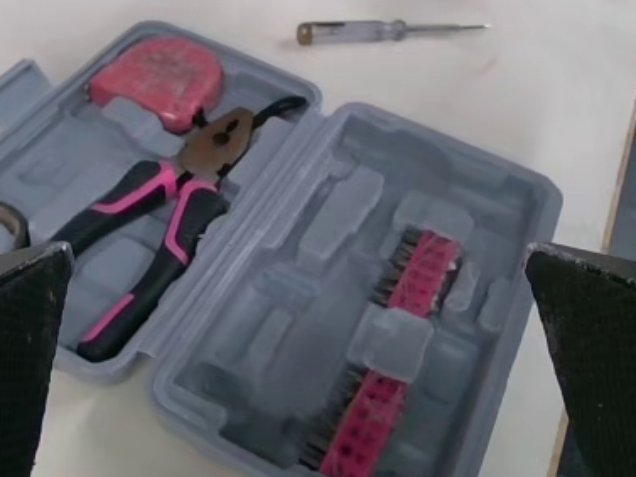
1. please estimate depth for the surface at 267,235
0.297 meters
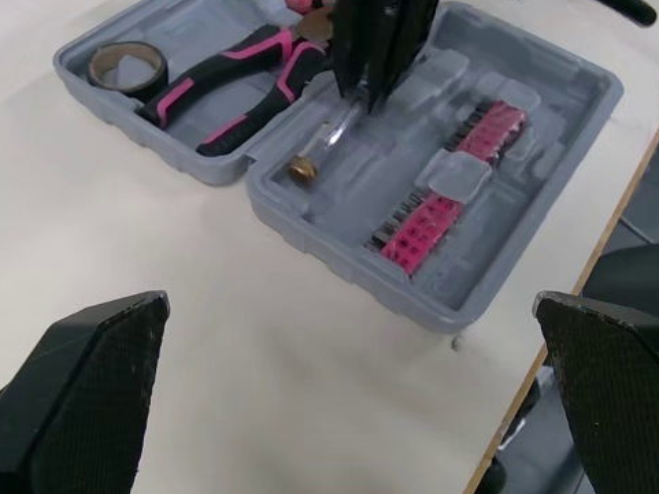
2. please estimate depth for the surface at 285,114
0.275 meters
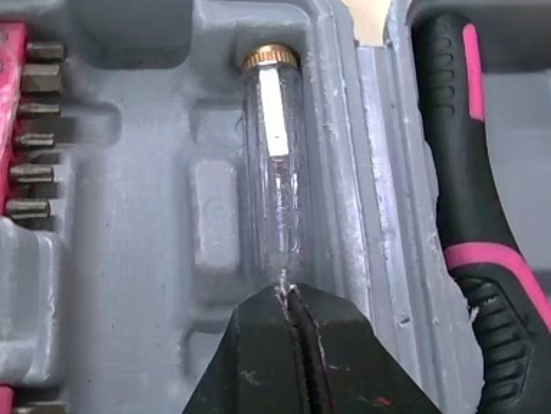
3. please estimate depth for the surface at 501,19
0.141 meters
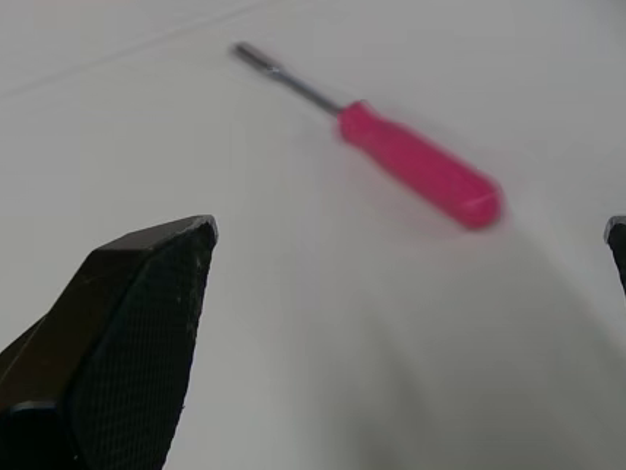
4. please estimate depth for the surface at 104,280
0.071 meters
